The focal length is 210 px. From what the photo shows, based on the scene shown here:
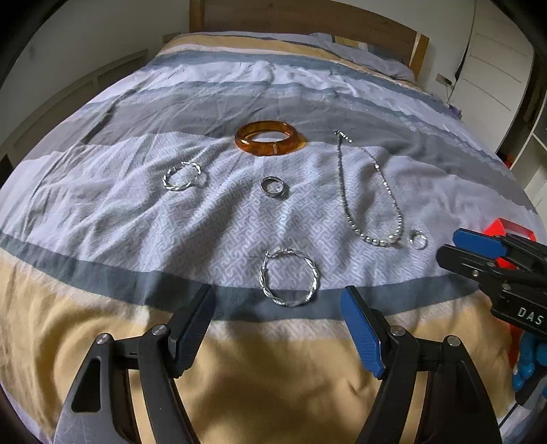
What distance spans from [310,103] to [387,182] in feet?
0.680

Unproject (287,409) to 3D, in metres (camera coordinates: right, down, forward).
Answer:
(0.005, 0.095, 0.084)

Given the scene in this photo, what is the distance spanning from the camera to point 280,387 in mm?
93

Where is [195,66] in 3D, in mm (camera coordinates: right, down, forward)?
(-281, -562, 506)

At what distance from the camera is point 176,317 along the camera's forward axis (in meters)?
0.078

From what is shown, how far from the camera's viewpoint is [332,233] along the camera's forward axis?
15.8 centimetres

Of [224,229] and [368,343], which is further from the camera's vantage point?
[224,229]

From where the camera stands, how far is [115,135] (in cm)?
22.2

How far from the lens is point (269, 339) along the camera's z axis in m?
0.112

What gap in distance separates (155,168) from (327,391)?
23.5 centimetres

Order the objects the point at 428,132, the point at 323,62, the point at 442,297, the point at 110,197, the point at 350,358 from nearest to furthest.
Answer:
1. the point at 350,358
2. the point at 442,297
3. the point at 110,197
4. the point at 428,132
5. the point at 323,62

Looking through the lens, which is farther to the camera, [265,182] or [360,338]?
[265,182]

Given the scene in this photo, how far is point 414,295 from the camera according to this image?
133 millimetres

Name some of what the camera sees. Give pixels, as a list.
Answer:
- band ring [272,187]
- silver chain necklace [368,191]
- small silver ring [417,239]
- twisted silver hoop [289,277]
- wooden headboard [307,13]
- amber bangle [269,138]

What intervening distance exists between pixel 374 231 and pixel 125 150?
29.2 cm

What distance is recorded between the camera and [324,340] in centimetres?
11.4

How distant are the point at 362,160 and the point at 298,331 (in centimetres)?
19.7

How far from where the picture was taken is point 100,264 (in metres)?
0.115
